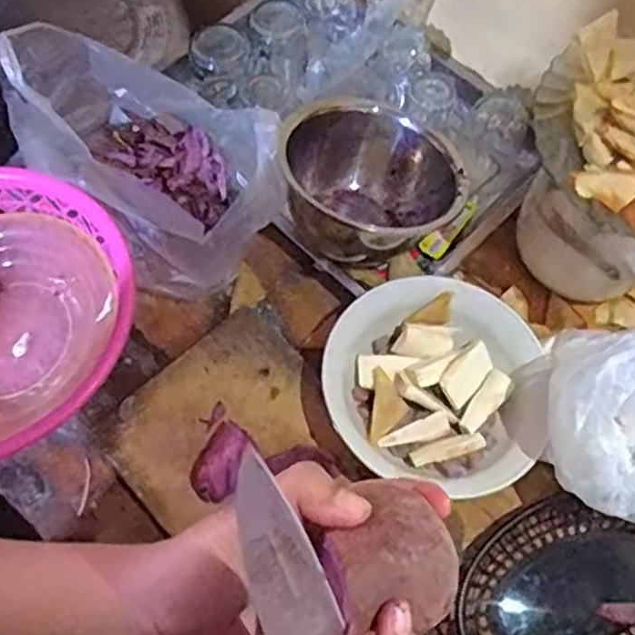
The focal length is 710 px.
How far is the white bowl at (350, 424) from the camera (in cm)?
60.7
